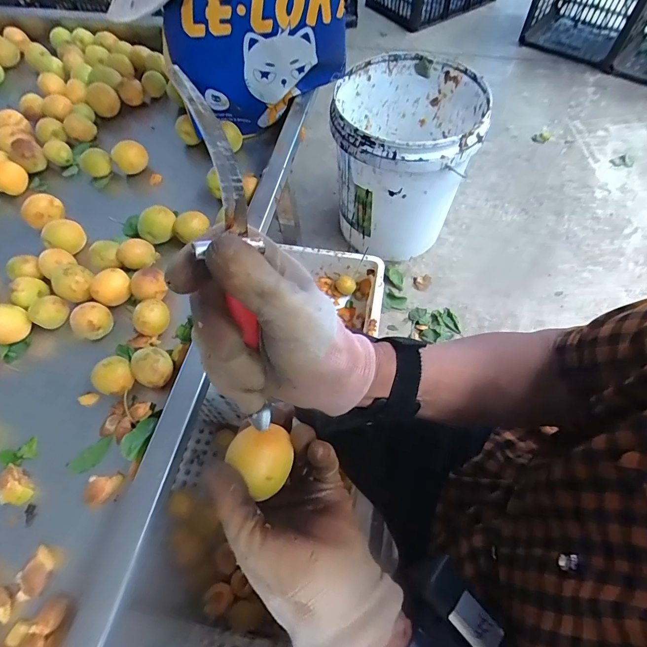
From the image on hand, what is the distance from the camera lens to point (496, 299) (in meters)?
0.93

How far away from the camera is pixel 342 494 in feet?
0.87

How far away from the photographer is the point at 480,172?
46.71 inches

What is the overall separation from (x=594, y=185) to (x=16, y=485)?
154.8 centimetres

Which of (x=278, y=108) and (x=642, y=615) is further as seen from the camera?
(x=278, y=108)

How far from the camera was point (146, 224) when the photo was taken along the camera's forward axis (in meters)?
0.48

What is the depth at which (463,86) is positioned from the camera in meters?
0.84

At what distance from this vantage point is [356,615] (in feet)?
0.68

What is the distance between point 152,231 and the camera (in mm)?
482

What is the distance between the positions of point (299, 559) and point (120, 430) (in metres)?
0.24

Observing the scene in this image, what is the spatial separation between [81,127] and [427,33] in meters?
1.90

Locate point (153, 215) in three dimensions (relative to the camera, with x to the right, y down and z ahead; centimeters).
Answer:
(-21.3, -13.6, 47.1)

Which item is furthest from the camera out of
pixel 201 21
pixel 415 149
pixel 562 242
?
pixel 562 242

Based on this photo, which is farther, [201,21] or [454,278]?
[454,278]

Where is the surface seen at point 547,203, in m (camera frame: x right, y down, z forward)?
(0.678, -0.364, 1.139)

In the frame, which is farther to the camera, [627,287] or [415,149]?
[627,287]

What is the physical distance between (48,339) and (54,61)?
55.8 centimetres

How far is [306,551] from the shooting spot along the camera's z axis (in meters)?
0.22

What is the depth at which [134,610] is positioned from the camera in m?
0.48

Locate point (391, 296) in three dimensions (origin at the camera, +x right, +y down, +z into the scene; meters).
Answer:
(0.170, -0.068, 0.934)

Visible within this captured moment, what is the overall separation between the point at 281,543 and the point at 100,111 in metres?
0.74

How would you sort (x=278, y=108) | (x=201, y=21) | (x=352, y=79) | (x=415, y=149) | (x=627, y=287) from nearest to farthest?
(x=201, y=21) < (x=278, y=108) < (x=415, y=149) < (x=352, y=79) < (x=627, y=287)

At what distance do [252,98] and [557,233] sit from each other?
0.94 m
